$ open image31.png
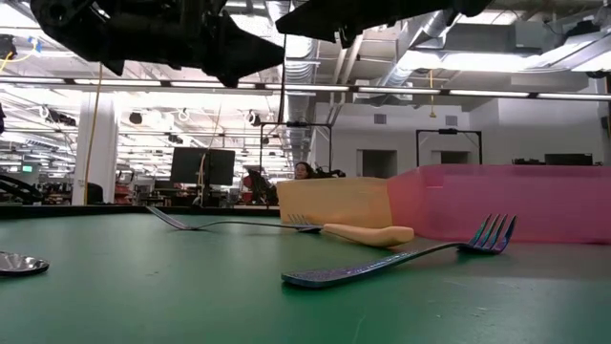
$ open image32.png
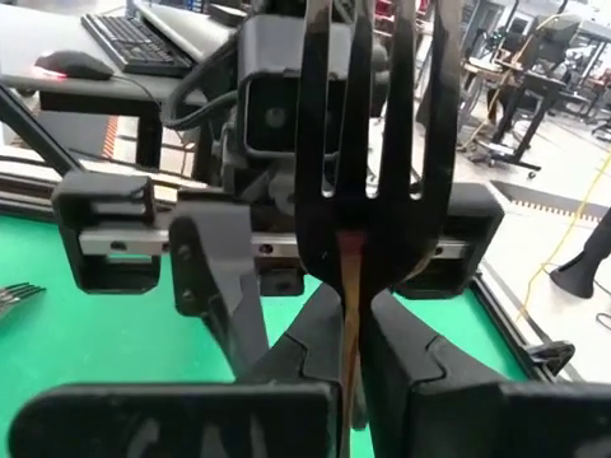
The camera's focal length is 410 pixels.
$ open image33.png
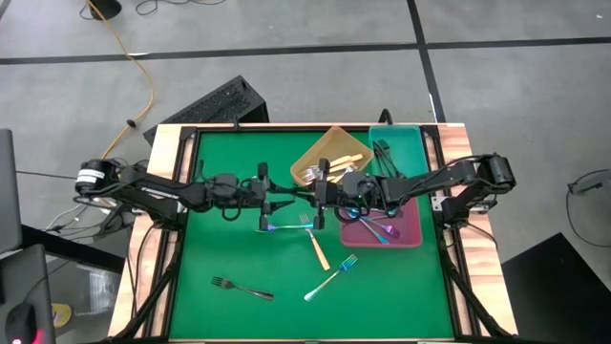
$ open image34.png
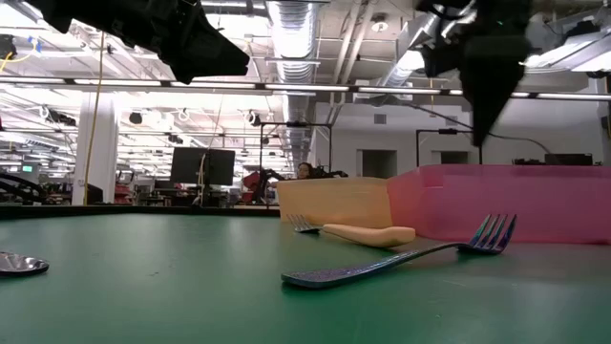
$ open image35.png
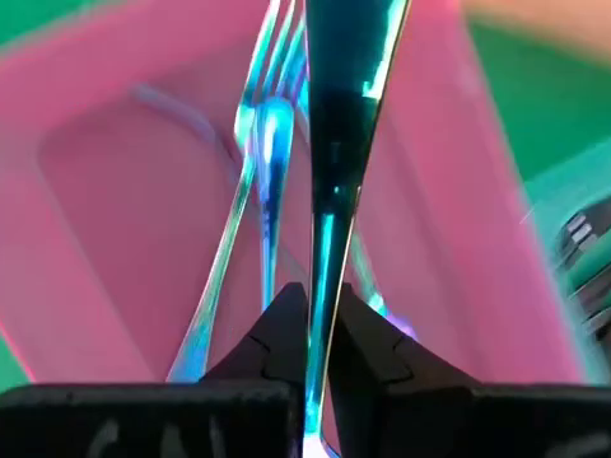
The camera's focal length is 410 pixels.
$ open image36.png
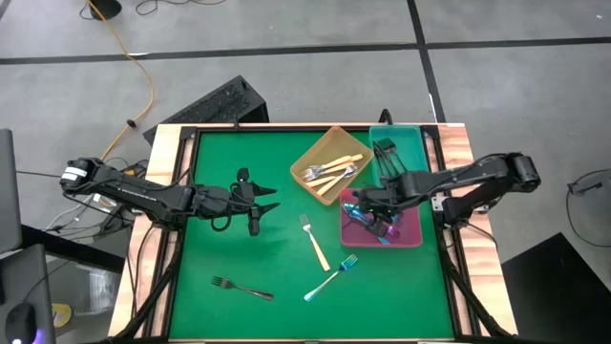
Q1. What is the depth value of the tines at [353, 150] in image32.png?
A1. 91 millimetres.

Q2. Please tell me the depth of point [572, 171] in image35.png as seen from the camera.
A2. 228 millimetres.

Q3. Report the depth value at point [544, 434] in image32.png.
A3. 35 millimetres.

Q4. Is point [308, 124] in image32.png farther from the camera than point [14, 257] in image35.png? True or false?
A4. False.

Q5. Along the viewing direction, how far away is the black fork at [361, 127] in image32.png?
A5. 90 millimetres.

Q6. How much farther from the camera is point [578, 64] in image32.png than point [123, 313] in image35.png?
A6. 4302 millimetres.

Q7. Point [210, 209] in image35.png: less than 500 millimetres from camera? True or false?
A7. True.

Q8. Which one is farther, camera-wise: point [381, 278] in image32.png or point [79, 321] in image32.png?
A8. Point [79, 321] in image32.png.

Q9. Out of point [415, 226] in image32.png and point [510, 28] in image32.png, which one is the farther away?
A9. Point [510, 28] in image32.png.

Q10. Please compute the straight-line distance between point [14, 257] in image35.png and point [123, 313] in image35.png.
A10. 61 millimetres.

